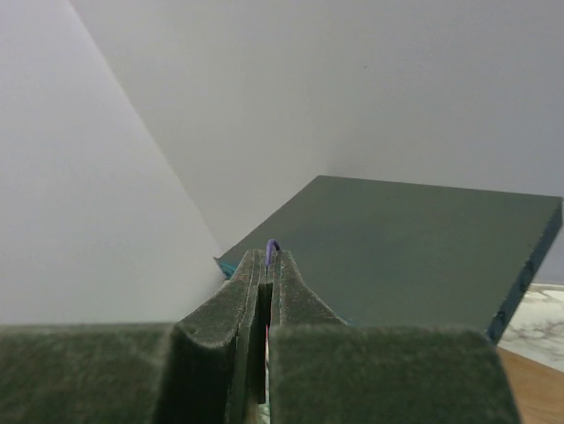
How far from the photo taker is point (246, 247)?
2.190 feet

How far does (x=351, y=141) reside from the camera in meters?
0.735

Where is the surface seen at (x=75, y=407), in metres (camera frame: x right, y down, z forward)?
(-0.017, 0.016, 0.030)

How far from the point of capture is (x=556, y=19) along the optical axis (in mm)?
487

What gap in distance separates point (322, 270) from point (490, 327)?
0.226 m

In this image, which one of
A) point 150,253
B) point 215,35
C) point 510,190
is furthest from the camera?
point 150,253

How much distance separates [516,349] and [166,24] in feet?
2.956

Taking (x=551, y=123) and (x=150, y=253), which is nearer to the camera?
(x=551, y=123)

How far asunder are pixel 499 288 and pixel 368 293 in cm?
14.4

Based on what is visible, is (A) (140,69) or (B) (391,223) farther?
(A) (140,69)

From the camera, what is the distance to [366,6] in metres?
0.573

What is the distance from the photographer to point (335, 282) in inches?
19.71

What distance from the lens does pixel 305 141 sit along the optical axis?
77.9cm

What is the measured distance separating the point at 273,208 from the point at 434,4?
0.562 metres

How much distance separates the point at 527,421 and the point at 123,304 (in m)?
0.808

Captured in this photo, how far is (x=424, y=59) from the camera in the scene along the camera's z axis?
58.6cm

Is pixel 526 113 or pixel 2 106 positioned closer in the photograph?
pixel 526 113

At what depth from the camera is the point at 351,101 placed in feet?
2.238

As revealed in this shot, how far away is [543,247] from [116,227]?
0.810 meters

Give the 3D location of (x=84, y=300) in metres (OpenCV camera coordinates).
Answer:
(-0.418, 0.187, 0.789)

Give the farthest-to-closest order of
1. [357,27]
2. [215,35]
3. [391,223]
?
[215,35], [357,27], [391,223]

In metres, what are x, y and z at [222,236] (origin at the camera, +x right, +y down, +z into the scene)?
(-0.178, 0.074, 1.117)

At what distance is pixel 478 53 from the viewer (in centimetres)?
54.9
